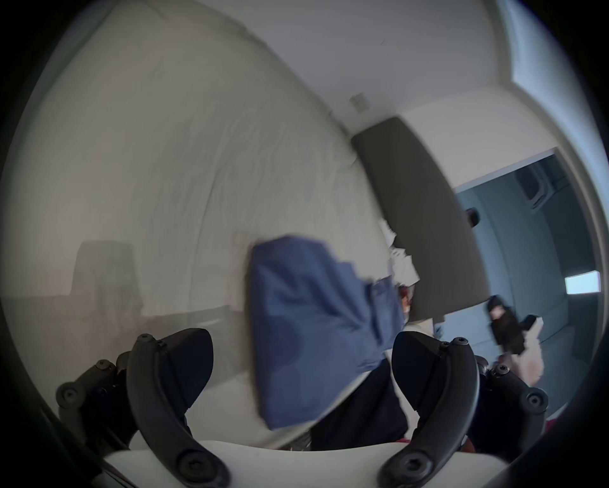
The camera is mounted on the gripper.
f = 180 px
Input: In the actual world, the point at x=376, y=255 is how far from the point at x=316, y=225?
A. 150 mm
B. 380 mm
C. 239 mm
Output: B. 380 mm
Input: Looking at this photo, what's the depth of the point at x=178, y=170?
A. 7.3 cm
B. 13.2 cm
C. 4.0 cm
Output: B. 13.2 cm
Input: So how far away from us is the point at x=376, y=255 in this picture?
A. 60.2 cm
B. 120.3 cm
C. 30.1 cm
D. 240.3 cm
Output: A. 60.2 cm
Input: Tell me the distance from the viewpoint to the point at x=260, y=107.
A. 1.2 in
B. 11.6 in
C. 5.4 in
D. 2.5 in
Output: B. 11.6 in
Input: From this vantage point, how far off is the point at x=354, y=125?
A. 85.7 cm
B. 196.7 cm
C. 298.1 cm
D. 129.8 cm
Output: D. 129.8 cm
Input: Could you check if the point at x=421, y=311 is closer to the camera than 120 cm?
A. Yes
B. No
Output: A. Yes
